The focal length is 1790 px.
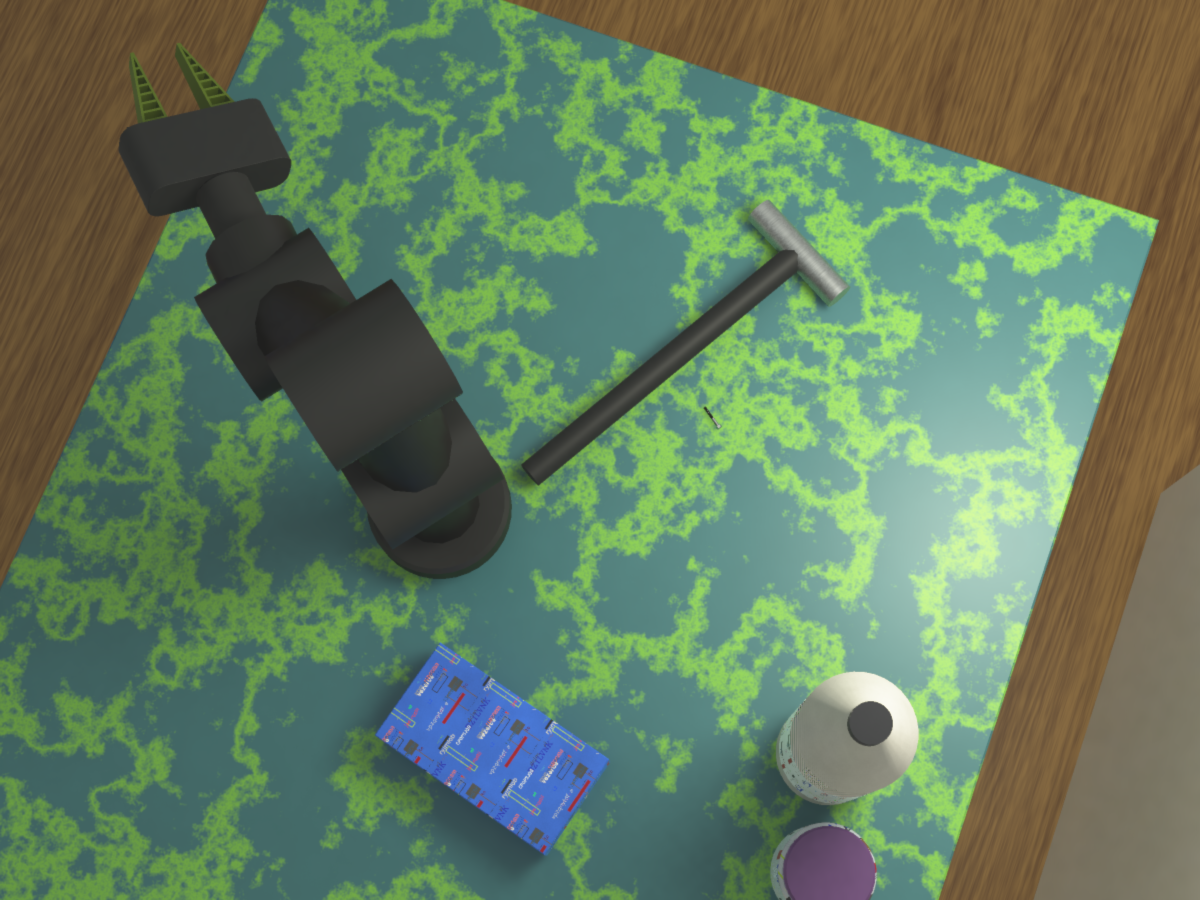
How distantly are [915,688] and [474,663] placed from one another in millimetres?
383

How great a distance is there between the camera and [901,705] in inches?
51.22

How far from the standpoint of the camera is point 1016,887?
2.33m

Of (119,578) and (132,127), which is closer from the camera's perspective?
(132,127)

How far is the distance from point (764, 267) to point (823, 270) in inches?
2.09

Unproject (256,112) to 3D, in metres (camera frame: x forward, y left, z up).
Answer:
(1.454, 0.278, 0.274)

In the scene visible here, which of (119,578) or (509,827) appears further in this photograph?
(119,578)

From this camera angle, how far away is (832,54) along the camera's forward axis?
2.61 m

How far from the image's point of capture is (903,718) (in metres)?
1.29

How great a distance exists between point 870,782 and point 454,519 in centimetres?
41.5

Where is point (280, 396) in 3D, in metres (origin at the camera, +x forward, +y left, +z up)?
(1.627, 0.290, 0.049)

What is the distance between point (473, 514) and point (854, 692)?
40.6cm

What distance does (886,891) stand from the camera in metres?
1.51

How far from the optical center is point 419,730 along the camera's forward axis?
1.51 m

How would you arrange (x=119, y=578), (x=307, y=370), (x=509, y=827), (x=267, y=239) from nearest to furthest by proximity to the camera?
(x=307, y=370)
(x=267, y=239)
(x=509, y=827)
(x=119, y=578)

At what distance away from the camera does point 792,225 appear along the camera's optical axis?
64.21 inches

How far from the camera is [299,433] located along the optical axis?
1618 millimetres

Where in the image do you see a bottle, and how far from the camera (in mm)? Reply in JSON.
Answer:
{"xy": [847, 739], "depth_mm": 1263}
